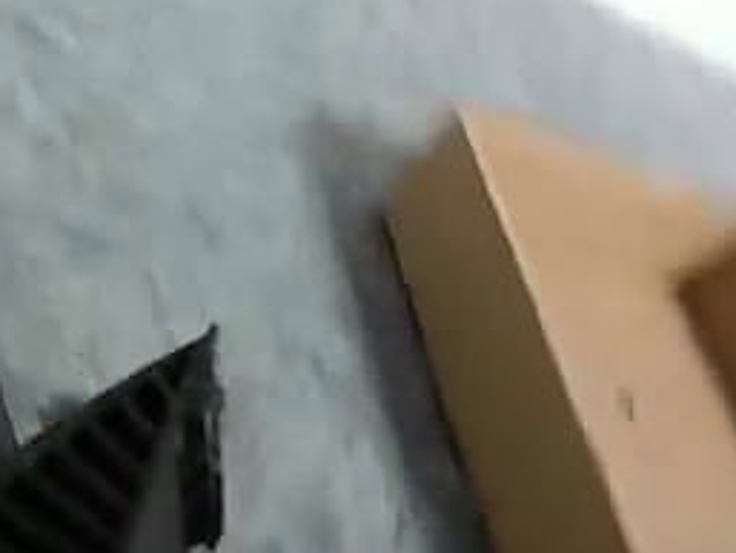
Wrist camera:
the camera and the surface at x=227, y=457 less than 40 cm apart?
yes
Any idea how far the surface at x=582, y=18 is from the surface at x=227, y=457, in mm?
Somewhere around 313 mm.
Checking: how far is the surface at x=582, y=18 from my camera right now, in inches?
It's about 21.0 in away.
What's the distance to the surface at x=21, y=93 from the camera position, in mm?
Roughly 309 mm from the viewpoint.
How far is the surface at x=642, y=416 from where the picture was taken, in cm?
It's about 38.6 cm away.
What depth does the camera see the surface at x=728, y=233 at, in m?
Approximately 0.447 m.
